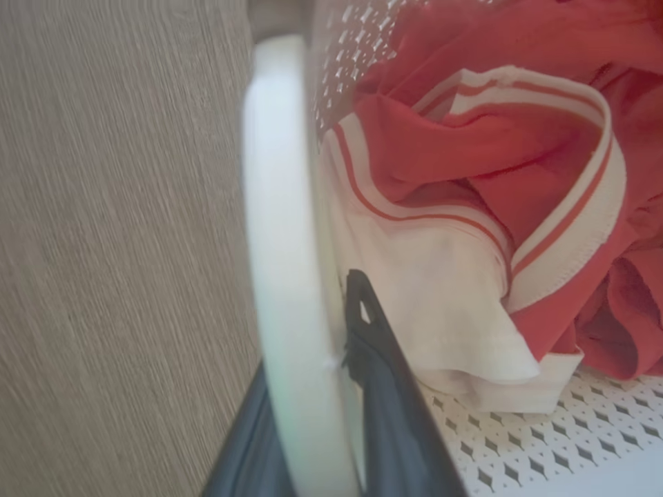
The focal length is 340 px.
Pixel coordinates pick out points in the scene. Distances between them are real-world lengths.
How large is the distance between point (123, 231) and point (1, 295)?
94 millimetres

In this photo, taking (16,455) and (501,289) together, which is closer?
(501,289)

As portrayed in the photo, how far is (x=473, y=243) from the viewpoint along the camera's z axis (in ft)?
0.49

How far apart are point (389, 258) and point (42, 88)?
0.788 feet

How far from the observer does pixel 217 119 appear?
8.79 inches

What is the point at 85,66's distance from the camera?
0.21 m

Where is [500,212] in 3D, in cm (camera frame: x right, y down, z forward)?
(7.4, -1.6, 14.4)

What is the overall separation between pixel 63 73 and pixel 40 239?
108 millimetres

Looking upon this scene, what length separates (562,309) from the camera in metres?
0.13

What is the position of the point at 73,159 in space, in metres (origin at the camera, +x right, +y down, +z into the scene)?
(-0.166, -0.058, 0.217)

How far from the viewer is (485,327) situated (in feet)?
0.48

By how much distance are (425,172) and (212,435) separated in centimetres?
24.6

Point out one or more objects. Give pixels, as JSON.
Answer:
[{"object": "white handle", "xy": [283, 208]}]

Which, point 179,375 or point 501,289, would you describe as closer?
point 501,289

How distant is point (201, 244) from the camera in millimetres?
236

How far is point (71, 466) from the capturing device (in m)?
0.25

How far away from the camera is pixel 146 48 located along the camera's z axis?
8.35 inches

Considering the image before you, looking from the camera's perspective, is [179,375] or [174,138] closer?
[174,138]
